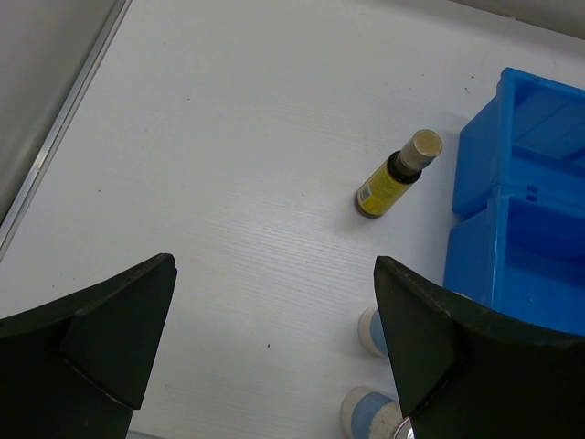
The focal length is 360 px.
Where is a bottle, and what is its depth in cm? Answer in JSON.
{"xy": [398, 173], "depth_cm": 35.0}
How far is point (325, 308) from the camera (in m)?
0.41
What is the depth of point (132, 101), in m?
0.46
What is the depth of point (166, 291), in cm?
14.0
